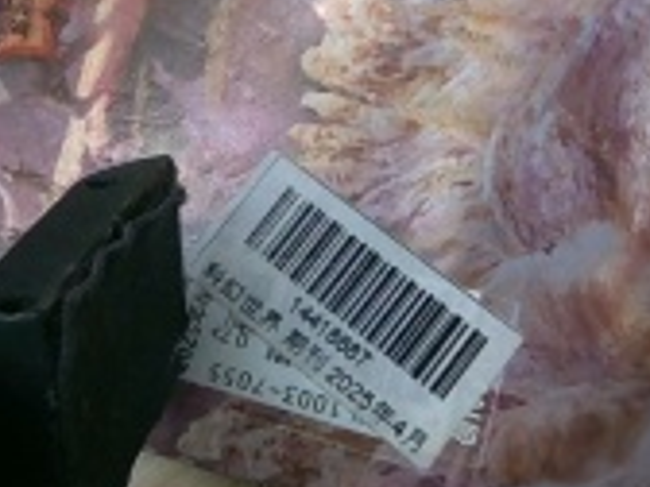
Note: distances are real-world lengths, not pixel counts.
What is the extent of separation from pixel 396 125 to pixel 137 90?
3.6 centimetres

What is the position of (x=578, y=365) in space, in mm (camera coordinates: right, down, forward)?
(27, 13, 89)

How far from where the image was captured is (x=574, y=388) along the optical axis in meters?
0.089

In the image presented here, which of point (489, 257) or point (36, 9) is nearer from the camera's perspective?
point (489, 257)

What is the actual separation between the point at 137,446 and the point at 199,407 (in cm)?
1.8

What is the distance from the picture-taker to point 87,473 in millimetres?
73

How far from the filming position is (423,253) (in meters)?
0.094

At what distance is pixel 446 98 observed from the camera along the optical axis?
3.77 inches

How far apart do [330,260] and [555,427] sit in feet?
0.098

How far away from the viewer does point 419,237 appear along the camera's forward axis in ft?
0.308

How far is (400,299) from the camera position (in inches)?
3.67

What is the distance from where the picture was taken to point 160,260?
8.5 centimetres

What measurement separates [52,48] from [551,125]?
72mm

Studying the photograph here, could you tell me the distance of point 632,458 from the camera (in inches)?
3.49

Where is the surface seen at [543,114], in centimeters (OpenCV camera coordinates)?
(2.5, -1.5, 9.4)

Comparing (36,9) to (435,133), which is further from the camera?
(36,9)

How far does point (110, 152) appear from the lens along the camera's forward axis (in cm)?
10.7

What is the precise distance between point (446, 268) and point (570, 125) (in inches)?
0.85

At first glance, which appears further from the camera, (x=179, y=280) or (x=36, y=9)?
(x=36, y=9)

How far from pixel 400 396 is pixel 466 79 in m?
0.037

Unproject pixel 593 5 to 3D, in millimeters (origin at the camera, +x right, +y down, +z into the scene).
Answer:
(32, -28, 95)
